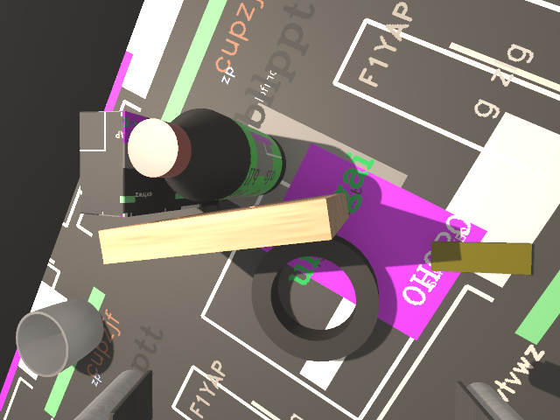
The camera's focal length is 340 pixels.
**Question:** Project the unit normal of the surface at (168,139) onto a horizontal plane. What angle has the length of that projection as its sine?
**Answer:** 0°

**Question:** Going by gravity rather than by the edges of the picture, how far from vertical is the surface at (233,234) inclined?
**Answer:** 90°

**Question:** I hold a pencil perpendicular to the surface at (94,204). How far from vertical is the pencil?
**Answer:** 0°

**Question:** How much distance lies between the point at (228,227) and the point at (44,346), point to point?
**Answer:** 33 centimetres

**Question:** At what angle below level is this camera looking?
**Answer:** 74°

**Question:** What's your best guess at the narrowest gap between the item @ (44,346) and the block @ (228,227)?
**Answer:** 16 centimetres

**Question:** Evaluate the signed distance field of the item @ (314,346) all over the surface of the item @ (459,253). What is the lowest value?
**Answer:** 5 centimetres

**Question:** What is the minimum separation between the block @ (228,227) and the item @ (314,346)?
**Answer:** 1 centimetre

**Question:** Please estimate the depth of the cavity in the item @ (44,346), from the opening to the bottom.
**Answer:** 5 centimetres

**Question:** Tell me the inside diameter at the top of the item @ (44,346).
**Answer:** 6 centimetres

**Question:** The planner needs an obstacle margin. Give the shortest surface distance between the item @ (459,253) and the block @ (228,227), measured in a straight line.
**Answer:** 7 centimetres

